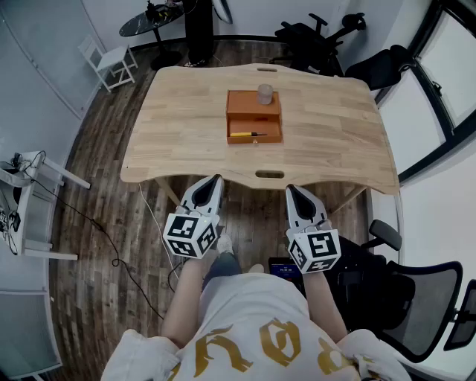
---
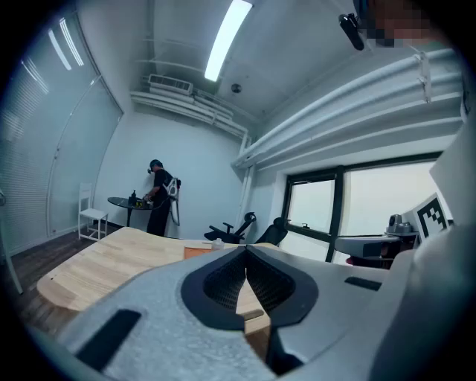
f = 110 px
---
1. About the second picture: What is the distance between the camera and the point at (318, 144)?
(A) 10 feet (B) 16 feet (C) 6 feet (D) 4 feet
D
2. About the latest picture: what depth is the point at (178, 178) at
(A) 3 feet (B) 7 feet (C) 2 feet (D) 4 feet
B
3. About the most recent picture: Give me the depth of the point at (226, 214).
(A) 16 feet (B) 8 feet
B
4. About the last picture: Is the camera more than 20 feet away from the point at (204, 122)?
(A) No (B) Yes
A
